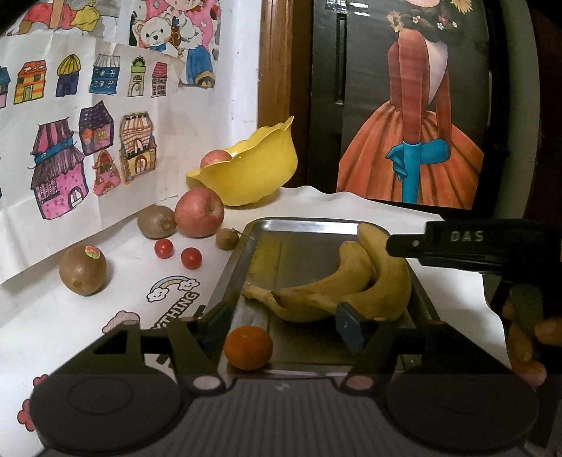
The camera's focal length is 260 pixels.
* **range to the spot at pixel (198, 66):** 41.0 cm
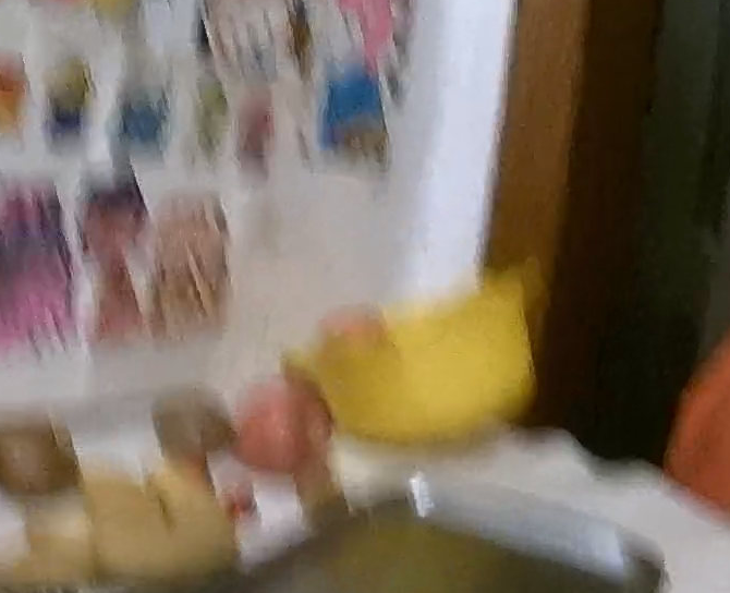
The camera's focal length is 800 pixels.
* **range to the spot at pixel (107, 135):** 52.9 cm
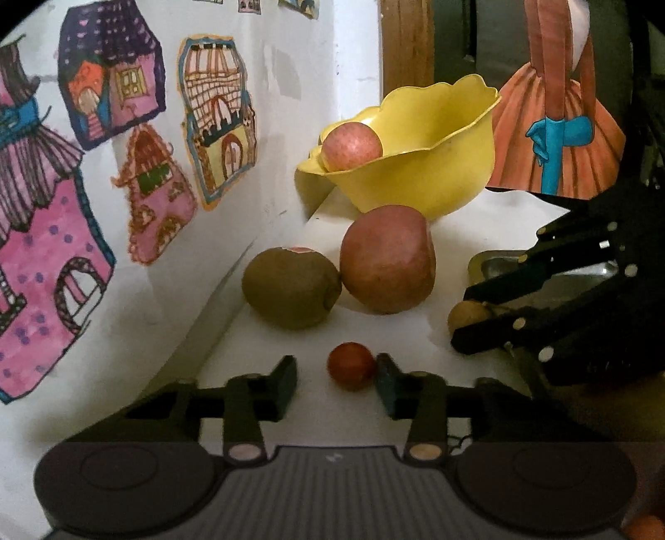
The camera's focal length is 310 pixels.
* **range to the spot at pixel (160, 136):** 11.2 cm
